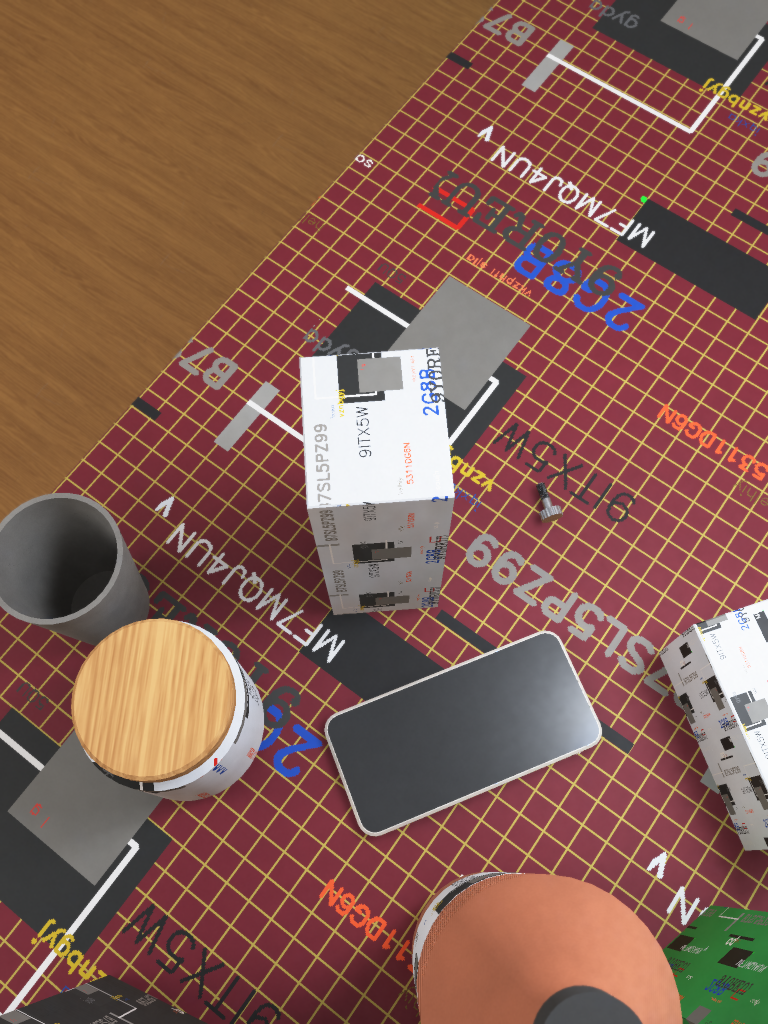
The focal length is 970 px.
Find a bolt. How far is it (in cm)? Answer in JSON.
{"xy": [549, 508], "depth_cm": 62.4}
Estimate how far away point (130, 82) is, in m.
1.97
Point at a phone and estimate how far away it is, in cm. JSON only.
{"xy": [461, 732], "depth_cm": 58.2}
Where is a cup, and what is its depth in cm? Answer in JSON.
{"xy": [69, 568], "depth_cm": 60.0}
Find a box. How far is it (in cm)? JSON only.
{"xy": [378, 476], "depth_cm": 43.7}
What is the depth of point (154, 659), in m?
0.50
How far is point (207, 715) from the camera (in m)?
0.49
